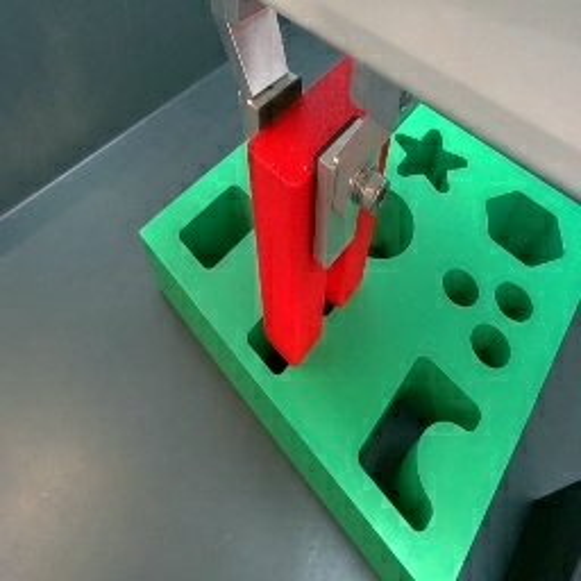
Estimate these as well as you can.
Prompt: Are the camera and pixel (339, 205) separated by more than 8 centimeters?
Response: Yes.

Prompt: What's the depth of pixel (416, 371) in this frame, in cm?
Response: 20.5 centimeters.

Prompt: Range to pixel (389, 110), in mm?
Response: 103 millimeters.

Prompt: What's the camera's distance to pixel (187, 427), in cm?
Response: 22.7 centimeters.

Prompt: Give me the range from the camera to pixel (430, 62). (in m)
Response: 0.068 meters.

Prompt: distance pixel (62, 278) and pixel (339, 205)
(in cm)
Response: 24.9 centimeters.

